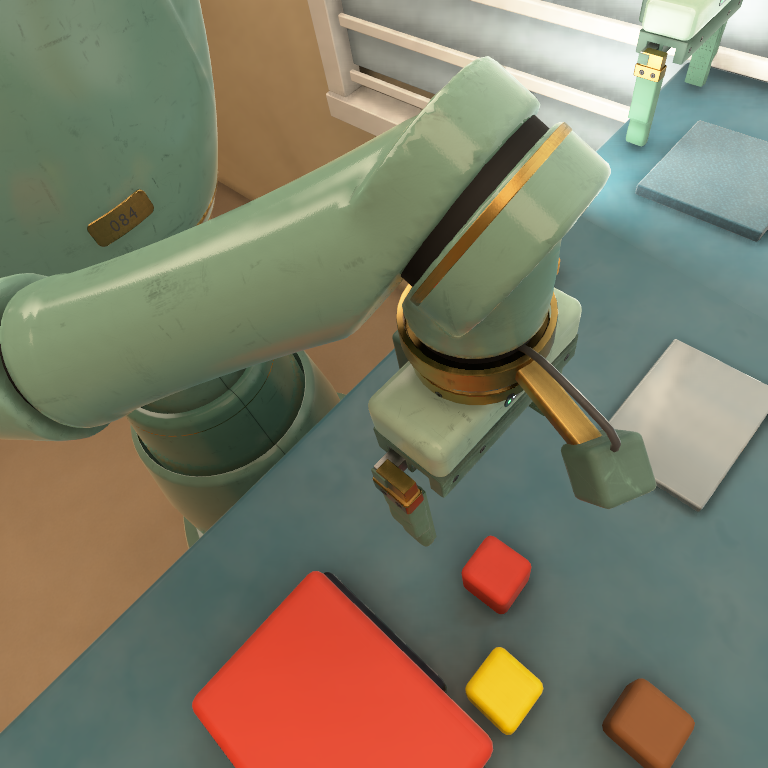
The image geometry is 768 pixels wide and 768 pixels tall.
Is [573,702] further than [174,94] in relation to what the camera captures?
No

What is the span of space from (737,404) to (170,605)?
44.7 cm

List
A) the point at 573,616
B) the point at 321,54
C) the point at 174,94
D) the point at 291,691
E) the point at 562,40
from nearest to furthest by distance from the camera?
the point at 291,691, the point at 573,616, the point at 174,94, the point at 562,40, the point at 321,54

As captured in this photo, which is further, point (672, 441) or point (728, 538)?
point (672, 441)

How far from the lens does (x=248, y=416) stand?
838mm

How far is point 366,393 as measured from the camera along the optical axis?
506 mm

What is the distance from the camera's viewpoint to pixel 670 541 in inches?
15.92

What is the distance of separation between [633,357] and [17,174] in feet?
1.656

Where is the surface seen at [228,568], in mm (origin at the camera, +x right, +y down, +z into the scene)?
(-116, 138, 441)

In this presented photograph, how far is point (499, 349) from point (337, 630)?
8.82 inches

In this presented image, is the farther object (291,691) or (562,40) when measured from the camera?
(562,40)

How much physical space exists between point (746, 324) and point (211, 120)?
1.677 ft

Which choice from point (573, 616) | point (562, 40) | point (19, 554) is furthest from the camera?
point (19, 554)

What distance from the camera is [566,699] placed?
1.194ft

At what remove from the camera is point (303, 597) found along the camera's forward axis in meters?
0.377

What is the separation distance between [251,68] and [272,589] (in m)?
1.411

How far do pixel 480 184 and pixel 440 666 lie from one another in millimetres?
321

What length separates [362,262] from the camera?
0.630 feet

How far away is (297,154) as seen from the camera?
1600 mm

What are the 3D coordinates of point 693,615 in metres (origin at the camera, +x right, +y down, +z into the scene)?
(0.199, 0.149, 0.378)

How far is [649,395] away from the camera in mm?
457

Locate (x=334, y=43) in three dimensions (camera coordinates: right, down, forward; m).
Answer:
(-0.090, -0.619, 1.072)

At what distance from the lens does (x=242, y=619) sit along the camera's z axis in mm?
420
